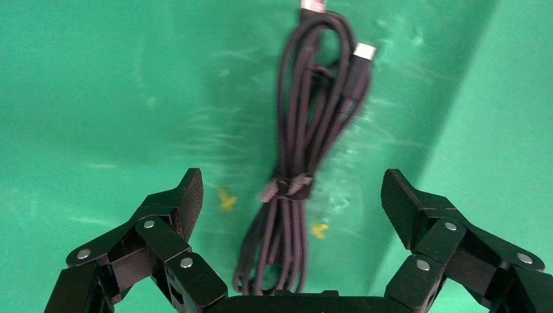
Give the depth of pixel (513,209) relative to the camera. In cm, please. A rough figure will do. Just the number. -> 18
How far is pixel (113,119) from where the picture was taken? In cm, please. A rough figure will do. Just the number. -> 18
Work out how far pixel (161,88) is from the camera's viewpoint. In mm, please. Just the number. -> 173
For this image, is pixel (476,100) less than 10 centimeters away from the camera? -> no
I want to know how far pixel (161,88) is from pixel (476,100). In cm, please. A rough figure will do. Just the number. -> 19
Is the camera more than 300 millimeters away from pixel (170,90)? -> no
